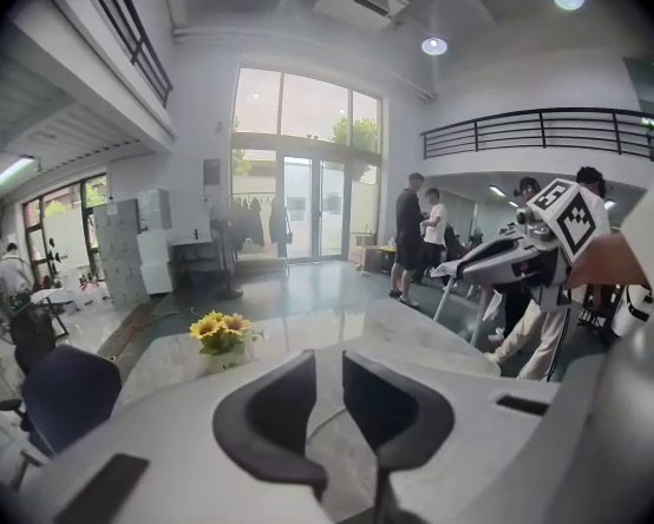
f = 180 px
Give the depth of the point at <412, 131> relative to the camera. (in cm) ~420.5 cm
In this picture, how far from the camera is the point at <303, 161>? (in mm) ~3626 mm
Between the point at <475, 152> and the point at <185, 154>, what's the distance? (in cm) ~604.7 cm
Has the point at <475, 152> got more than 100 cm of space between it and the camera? yes
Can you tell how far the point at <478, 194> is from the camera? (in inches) ~204.3 in
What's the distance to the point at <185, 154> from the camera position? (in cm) ~238.6 cm
